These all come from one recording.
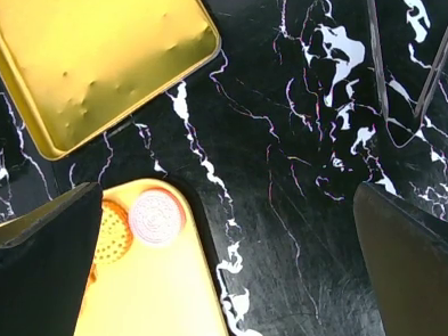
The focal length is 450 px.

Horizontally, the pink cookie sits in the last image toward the left.
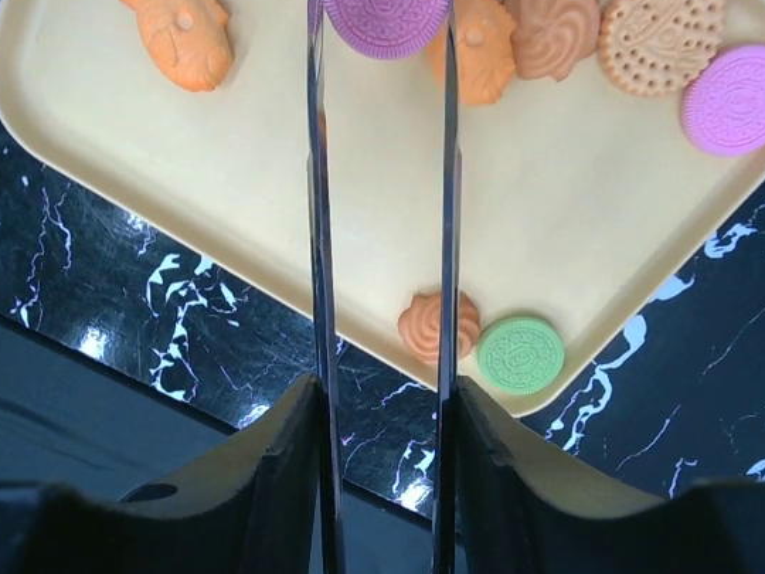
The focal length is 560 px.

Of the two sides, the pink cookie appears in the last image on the right.
